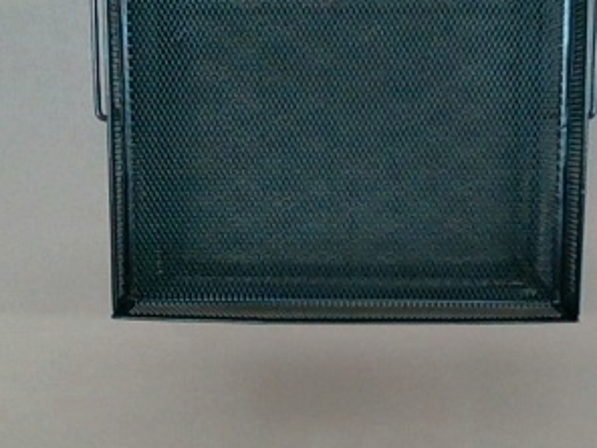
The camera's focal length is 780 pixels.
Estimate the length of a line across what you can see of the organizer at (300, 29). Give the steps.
True size ≈ 26.2 cm
Edge pixels: (95, 29), (595, 29)
Size in the image = 595 − 95 = 500 px
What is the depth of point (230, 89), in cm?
54.3
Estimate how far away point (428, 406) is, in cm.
57.0
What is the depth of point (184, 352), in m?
0.569
